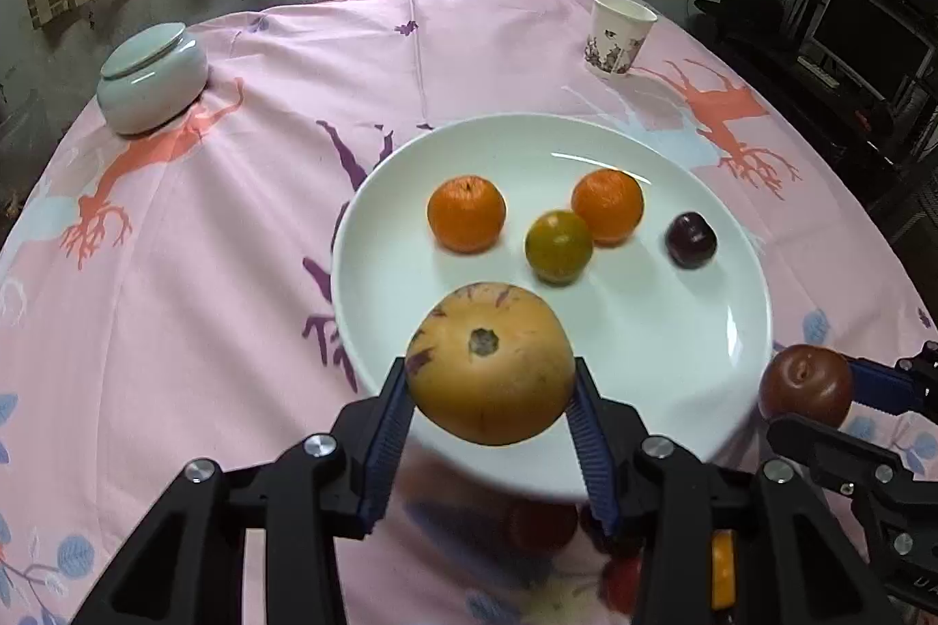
With depth measured from the camera, does `depth(the yellow melon) > depth(the oranges)` hold?
No.

A horizontal line sweeps down the photo from the top edge. Which of the oranges or the yellow melon does it touch first?
The oranges.

With depth measured from the camera, does `depth(the yellow melon) > depth(the oranges)` hold?
No.

